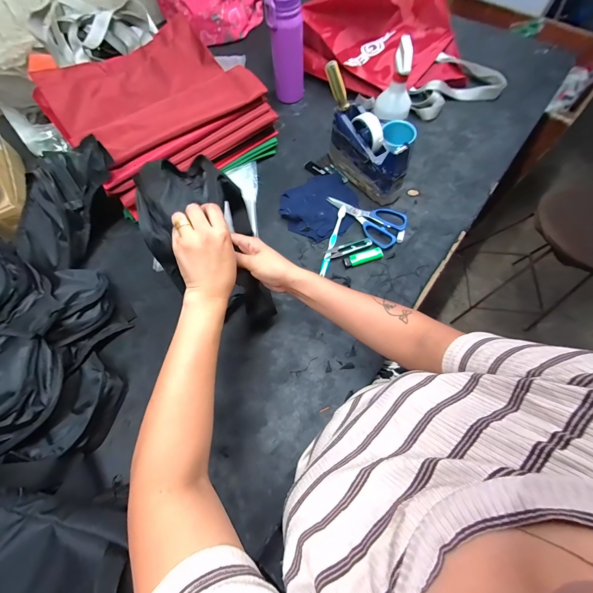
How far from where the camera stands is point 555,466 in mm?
159

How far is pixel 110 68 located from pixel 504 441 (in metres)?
0.958

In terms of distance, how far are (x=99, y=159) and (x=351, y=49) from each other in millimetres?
797

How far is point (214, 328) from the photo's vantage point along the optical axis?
32.1 cm

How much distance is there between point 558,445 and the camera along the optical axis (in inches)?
6.56

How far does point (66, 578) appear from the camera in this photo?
0.942 ft

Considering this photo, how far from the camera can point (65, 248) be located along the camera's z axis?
522 millimetres

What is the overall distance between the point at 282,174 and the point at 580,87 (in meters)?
1.218

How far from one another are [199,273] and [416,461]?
27.9cm

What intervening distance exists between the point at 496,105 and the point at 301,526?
3.133ft

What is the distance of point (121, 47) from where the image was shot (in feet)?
2.209

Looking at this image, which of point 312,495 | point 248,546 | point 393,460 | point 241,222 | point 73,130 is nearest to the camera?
point 393,460

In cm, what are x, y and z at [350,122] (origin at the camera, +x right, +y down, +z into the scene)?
(11.3, -36.4, 56.5)

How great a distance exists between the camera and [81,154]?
487 mm

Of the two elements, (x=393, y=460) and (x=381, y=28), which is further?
(x=381, y=28)

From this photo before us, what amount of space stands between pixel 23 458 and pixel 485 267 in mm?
1752

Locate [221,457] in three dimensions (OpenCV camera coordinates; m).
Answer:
(-0.118, 0.252, 0.423)

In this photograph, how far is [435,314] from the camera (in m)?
1.390

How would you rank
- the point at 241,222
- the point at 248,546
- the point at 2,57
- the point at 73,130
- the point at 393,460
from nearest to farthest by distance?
the point at 393,460
the point at 248,546
the point at 241,222
the point at 73,130
the point at 2,57

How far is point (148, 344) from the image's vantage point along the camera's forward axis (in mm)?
493

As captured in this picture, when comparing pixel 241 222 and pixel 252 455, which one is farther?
pixel 241 222

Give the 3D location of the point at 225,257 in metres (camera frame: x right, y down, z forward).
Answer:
(-0.087, -0.048, 0.329)

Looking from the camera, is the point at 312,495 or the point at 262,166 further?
the point at 262,166
